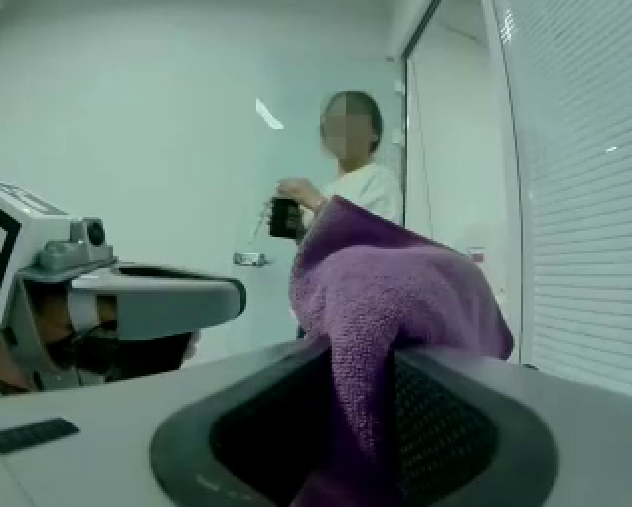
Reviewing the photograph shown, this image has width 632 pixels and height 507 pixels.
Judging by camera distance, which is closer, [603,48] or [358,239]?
[358,239]

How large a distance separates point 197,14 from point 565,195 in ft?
8.349

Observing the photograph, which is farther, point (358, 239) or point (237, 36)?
point (237, 36)

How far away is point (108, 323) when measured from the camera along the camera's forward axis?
6.35 inches

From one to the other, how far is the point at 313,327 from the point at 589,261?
1.970 ft

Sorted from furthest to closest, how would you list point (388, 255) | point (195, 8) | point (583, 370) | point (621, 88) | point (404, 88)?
point (195, 8), point (404, 88), point (583, 370), point (621, 88), point (388, 255)

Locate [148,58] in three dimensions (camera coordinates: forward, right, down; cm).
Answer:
(177.5, -127.8, -133.9)

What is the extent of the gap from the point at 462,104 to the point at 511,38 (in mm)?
614

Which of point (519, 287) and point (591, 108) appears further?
point (519, 287)

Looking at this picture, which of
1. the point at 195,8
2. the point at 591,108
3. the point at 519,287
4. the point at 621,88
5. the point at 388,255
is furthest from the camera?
the point at 195,8

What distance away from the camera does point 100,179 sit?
1.824 metres

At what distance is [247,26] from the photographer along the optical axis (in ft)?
5.855

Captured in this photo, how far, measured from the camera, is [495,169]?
1.030 meters

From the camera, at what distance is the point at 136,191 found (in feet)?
5.983

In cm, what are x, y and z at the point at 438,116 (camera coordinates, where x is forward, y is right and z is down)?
(139.6, 65.0, -72.1)

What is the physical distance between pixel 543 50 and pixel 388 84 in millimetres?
1218

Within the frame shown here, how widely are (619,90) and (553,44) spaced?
238mm

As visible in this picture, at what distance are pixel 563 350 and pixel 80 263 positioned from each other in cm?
75.9

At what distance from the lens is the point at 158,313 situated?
168 millimetres

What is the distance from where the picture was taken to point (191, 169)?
5.956 feet

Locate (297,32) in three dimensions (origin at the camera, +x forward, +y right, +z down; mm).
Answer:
(1794, -180, -1566)

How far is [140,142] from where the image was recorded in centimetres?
180.9

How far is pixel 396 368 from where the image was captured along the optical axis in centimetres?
9.6
